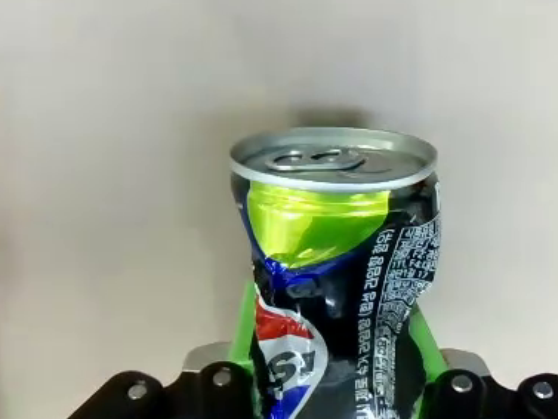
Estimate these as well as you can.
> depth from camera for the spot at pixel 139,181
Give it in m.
0.152 m.
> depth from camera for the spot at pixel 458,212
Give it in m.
0.168 m.
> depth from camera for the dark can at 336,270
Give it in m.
0.116 m.
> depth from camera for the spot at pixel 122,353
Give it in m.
0.168 m.
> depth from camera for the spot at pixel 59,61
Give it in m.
0.139 m.
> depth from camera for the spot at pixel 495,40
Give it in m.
0.152 m.
